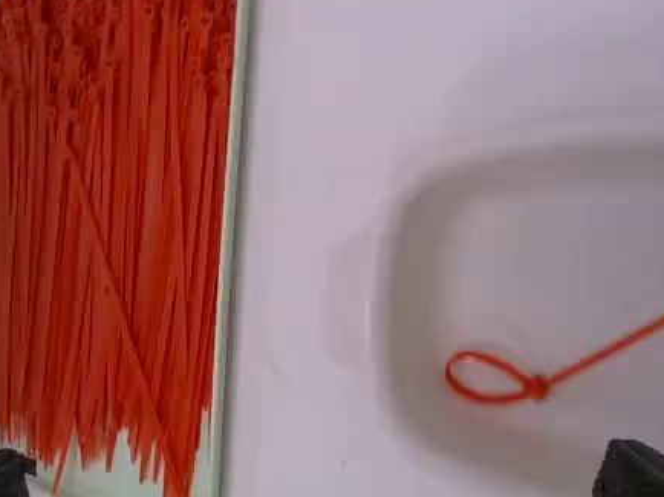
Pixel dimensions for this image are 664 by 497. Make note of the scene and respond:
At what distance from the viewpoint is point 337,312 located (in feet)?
1.042

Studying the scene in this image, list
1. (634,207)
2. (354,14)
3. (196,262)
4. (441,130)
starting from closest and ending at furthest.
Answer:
(634,207), (441,130), (354,14), (196,262)

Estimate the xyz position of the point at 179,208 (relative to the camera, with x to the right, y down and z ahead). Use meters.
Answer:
(-0.091, -0.024, 0.358)

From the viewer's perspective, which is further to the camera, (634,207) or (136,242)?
(136,242)

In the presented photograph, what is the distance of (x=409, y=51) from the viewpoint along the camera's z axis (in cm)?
29.6

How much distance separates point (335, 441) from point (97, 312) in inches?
7.40

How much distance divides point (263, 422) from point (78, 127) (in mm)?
231

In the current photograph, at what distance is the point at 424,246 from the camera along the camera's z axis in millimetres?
275

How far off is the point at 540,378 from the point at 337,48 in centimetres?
19.2

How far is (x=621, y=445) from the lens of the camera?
0.298 ft

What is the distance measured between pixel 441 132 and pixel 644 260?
105 millimetres

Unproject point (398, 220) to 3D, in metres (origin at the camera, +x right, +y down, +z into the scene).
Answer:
(0.028, -0.012, 0.259)

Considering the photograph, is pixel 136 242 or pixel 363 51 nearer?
pixel 363 51

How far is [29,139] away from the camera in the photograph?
16.81 inches

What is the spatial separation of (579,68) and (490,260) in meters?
0.090

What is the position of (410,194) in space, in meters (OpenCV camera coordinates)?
(0.033, -0.022, 0.255)

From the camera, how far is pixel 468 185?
0.862ft

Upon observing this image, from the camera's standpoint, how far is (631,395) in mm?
246

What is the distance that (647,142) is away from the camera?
0.219m

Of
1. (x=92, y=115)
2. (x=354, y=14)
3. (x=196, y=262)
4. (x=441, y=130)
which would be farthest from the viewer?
(x=92, y=115)

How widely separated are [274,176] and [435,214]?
0.344ft

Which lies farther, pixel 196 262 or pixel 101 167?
pixel 101 167

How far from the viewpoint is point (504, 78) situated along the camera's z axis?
27.4cm
